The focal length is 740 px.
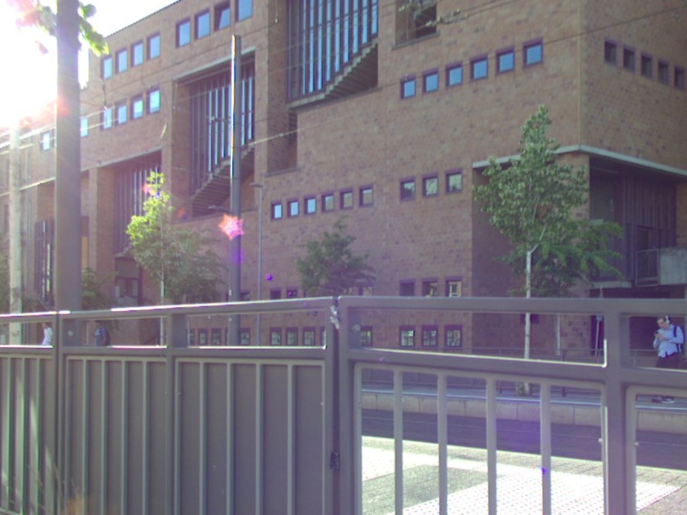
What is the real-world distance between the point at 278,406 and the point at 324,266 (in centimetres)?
1627

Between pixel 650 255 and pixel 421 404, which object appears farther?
pixel 650 255

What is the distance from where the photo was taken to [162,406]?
1574cm

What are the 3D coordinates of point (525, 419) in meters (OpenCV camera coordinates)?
(3.01, 2.61, 12.08)

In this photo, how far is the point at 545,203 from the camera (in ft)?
47.7

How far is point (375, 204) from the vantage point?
34.2 metres

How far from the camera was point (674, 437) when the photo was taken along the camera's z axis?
10407 millimetres

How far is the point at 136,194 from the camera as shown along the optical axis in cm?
4946

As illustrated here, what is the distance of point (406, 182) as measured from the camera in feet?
109

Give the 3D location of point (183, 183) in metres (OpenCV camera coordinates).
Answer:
(-9.73, -4.32, 45.50)

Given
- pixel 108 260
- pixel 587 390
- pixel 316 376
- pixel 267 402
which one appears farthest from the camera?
pixel 108 260

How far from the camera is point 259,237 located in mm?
35263

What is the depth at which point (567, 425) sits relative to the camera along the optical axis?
38.0ft

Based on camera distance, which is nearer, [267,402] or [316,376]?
[267,402]

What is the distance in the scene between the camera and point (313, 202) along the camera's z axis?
38.1 metres

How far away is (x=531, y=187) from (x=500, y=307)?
58.8ft

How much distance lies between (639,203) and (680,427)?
2340cm

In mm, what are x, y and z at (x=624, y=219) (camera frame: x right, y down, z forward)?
(11746, -1513, 31315)

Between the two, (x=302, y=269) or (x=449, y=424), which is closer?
(x=449, y=424)

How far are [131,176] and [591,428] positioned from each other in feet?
142

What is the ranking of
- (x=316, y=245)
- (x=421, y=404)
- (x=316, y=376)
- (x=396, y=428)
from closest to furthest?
(x=396, y=428) → (x=421, y=404) → (x=316, y=376) → (x=316, y=245)

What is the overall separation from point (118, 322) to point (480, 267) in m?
27.9

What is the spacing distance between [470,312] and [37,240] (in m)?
35.2
